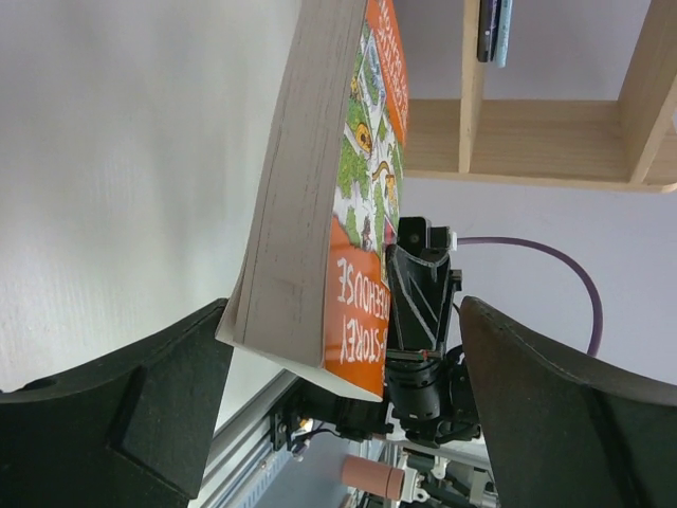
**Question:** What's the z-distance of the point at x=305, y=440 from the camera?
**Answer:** The point at x=305, y=440 sits about 26.7 inches away.

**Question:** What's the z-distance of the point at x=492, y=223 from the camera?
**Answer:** The point at x=492, y=223 sits about 31.8 inches away.

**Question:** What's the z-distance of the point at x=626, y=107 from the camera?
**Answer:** The point at x=626, y=107 sits about 23.1 inches away.

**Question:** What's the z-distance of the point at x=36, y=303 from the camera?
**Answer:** The point at x=36, y=303 sits about 9.8 inches away.

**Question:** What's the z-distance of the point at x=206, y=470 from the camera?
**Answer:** The point at x=206, y=470 sits about 17.2 inches away.

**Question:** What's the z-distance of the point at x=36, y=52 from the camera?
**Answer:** The point at x=36, y=52 sits about 9.1 inches away.

